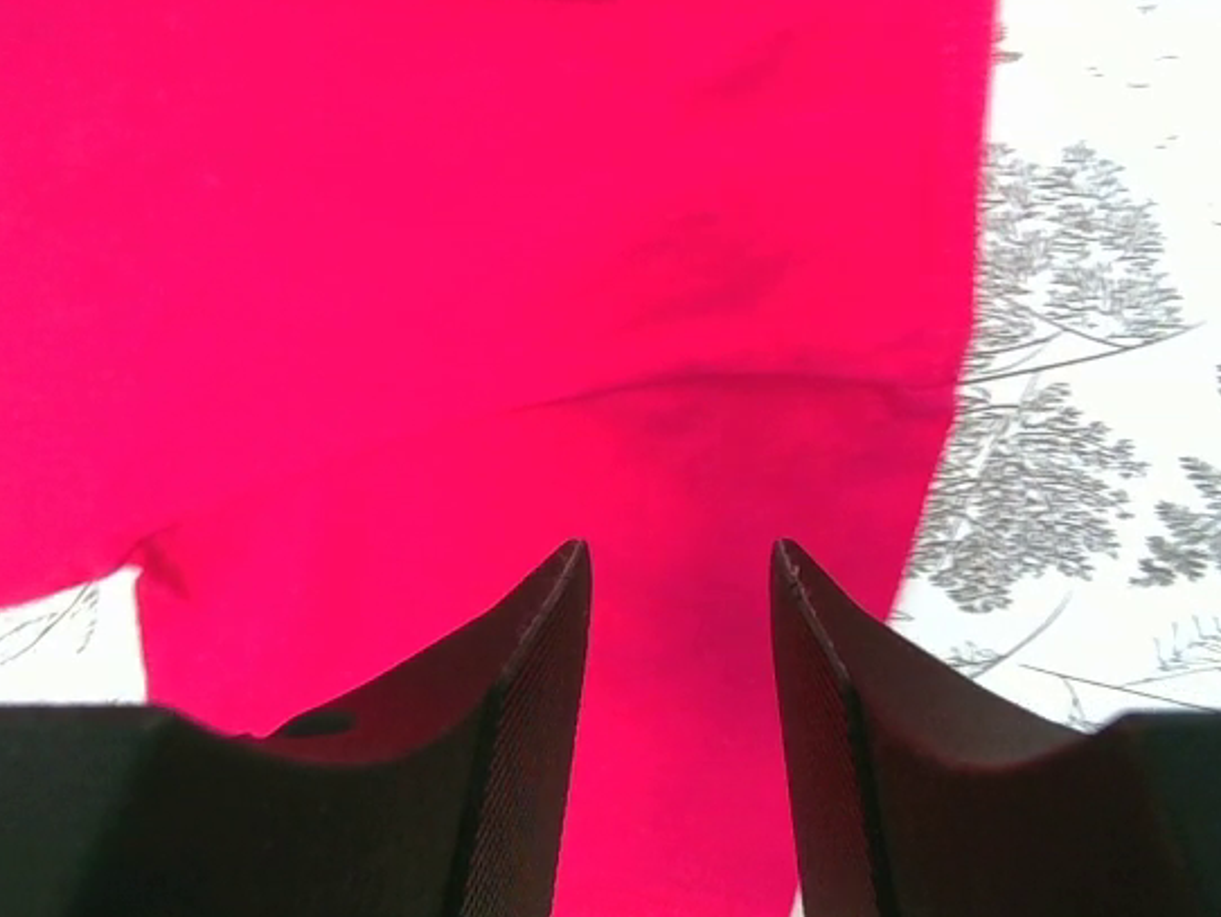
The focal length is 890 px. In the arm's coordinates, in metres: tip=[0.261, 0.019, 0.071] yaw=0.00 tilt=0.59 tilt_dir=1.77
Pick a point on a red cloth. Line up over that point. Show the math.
Red cloth: at (422, 239)
Where the gripper would land: (714, 455)
Offset right in the picture ~ -0.065 m
Offset up in the picture ~ 0.049 m
Picture right, in the arm's axes = (cos(yaw), sin(yaw)) = (cos(0.00), sin(0.00)) = (1.000, 0.000)
Picture up, in the arm's axes = (-sin(yaw), cos(yaw)) = (0.000, 1.000)
Move = offset right * picture right + offset up * picture up = -0.065 * (1.000, 0.000) + 0.049 * (0.000, 1.000) = (-0.065, 0.049) m
Goal = tip + move = (0.261, 0.019) + (-0.065, 0.049) = (0.196, 0.068) m
Distance to move = sqrt((-0.065)**2 + 0.049**2) = 0.081 m
Lined up to begin with (within 0.02 m)? 0.081 >= 0.02, so no
